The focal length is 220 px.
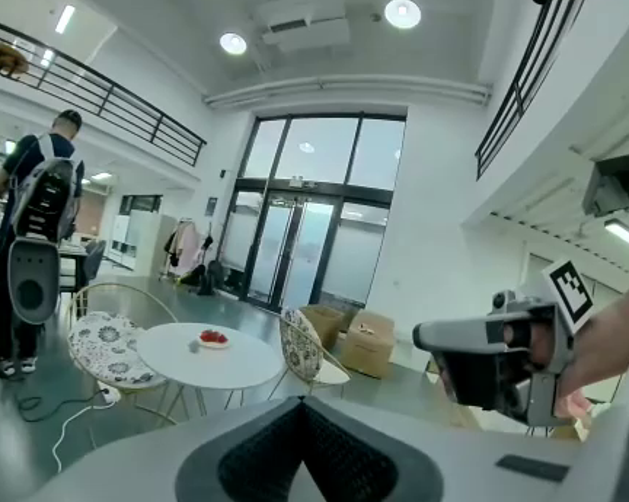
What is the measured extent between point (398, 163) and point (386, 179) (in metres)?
0.406

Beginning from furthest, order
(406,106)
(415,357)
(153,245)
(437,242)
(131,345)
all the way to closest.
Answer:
1. (153,245)
2. (406,106)
3. (437,242)
4. (415,357)
5. (131,345)

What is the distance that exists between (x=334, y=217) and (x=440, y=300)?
2.378m

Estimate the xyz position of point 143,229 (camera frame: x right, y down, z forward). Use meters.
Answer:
(-4.236, -0.698, 4.671)

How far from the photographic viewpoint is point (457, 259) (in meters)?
3.216

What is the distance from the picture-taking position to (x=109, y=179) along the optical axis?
14.079ft

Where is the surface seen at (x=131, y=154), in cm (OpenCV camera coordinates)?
(-350.3, -205.2, 346.9)

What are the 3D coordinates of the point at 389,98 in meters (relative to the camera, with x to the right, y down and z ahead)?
(1.490, -3.065, 3.989)

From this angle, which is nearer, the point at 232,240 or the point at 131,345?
the point at 131,345

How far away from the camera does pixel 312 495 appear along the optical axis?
63.7 cm

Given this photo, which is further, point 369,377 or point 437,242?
point 437,242

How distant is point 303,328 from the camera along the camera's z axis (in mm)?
980

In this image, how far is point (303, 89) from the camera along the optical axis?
4.363 metres

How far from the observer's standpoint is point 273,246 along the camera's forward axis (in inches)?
176.81

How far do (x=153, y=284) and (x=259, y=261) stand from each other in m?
2.305

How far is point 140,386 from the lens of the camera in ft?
1.748

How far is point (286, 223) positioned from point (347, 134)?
7.448 ft

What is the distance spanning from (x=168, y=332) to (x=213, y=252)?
4.283 m

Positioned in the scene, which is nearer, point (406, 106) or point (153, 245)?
point (406, 106)

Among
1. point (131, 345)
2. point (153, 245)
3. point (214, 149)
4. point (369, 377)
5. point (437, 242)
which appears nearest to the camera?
point (131, 345)

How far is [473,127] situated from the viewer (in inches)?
134.28

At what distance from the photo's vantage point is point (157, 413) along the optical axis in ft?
2.749

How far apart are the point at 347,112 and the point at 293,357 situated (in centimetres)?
506.2
